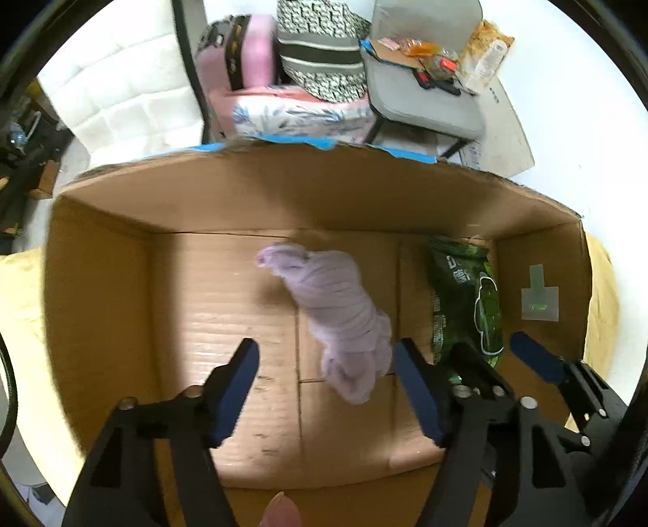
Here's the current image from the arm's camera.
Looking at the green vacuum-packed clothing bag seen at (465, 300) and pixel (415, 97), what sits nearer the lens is the green vacuum-packed clothing bag seen at (465, 300).
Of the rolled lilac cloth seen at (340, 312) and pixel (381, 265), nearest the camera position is the rolled lilac cloth seen at (340, 312).
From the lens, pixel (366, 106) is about 591mm away.
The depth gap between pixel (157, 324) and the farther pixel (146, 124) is 234mm.
